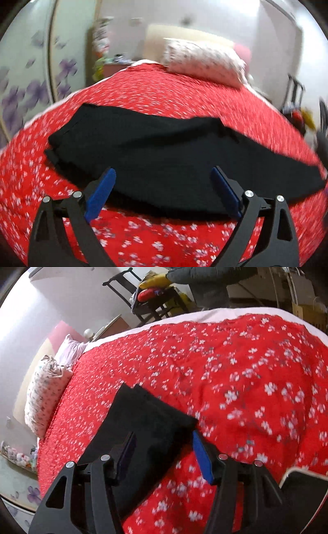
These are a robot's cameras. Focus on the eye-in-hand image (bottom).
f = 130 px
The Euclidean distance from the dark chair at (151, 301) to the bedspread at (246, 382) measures 127.7cm.
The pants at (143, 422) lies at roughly 15.4cm from the camera.
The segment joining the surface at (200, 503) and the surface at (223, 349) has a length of 19.1cm.
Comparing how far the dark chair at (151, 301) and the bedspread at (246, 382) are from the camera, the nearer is the bedspread.
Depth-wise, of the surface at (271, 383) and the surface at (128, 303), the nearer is the surface at (271, 383).
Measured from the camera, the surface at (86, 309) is 114.0cm away.
